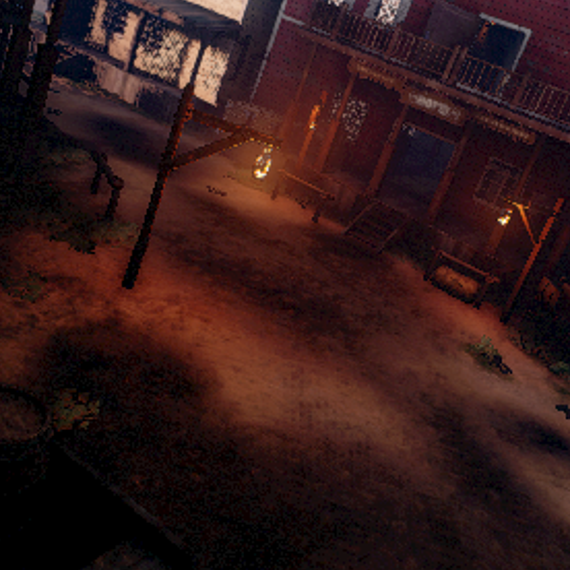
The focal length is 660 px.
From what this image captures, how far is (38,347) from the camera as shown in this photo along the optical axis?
336 inches

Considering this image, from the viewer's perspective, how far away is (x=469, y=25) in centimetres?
1995

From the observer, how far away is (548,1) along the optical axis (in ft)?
62.1

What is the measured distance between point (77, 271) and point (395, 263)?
9373 mm

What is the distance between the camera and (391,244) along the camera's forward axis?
18.5 metres

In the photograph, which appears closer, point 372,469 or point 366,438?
point 372,469

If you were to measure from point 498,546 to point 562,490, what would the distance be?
232cm

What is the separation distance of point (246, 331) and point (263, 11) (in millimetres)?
18206

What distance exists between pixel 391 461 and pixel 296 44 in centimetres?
1836

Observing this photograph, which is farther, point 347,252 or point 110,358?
point 347,252

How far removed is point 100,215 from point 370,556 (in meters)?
8.67

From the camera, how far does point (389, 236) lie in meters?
18.3

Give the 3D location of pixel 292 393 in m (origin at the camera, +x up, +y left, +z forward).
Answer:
(-1.52, -0.13, 9.62)

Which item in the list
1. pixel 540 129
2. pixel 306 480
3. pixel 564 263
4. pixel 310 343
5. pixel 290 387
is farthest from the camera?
pixel 564 263

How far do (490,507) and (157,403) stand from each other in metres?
4.49

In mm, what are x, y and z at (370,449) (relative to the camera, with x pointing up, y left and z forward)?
(-2173, -1176, 8998)

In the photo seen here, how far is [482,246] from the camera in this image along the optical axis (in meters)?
18.9

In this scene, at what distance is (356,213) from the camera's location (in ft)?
66.8

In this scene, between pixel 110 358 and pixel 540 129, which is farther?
pixel 540 129

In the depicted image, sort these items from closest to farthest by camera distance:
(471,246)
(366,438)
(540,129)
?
(366,438), (540,129), (471,246)

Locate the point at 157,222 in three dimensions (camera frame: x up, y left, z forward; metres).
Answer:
(1.38, 2.64, 14.17)

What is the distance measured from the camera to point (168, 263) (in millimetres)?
12392

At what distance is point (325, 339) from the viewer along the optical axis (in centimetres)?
1169
